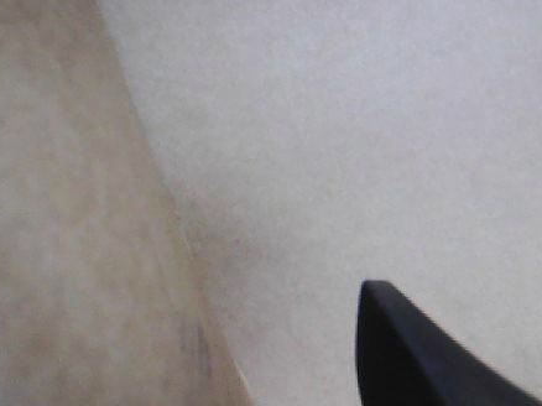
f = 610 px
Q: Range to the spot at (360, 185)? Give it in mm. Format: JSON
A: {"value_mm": 165}
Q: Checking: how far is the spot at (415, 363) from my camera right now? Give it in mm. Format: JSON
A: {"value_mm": 90}
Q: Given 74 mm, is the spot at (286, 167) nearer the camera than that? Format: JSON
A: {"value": false}
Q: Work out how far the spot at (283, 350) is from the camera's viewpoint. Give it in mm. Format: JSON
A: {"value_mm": 174}
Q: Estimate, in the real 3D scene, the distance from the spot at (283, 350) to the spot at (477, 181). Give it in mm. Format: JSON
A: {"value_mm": 71}
